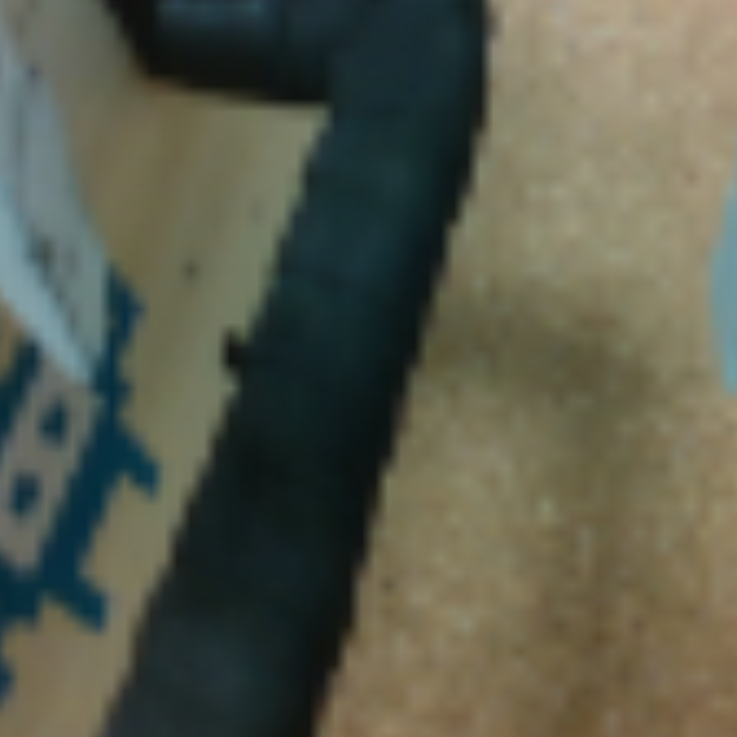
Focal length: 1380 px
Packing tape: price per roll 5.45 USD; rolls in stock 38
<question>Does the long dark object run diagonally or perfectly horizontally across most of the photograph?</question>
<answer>It runs diagonally across most of the photograph.</answer>
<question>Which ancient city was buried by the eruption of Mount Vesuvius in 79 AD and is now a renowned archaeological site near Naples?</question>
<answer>Pompeii</answer>
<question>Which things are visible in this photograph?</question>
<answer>A long black object, a tan panel with printing, a whitish object, a brown surface and a pale blue object</answer>
<question>Is the camera closer to point (414, 282) than to point (467, 690)? Format: JSON</question>
<answer>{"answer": true}</answer>
<question>The printed cardboard at (6, 480) to point (546, 243), how far? Measure in millimetres. Format: JSON</question>
<answer>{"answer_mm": 201}</answer>
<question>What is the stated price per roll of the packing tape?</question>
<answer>The stated price is 5.45 USD per roll.</answer>
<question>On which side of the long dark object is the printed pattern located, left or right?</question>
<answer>Left</answer>
